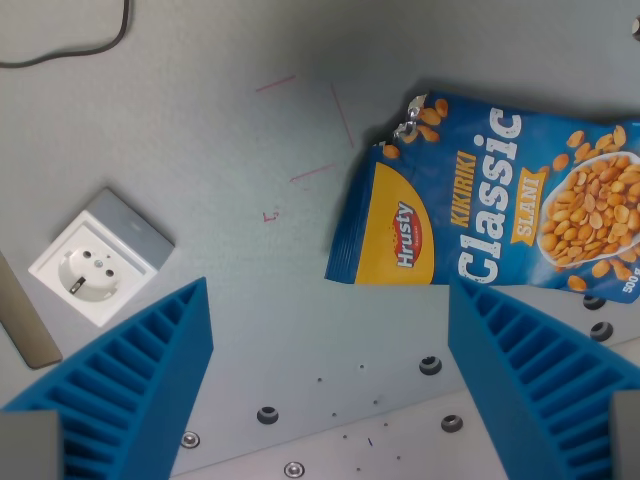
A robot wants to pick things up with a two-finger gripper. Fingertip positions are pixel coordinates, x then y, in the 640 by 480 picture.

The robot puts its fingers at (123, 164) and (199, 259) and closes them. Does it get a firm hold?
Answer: No

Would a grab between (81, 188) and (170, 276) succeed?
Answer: Yes

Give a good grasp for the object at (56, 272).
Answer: [[84, 194], [126, 308]]

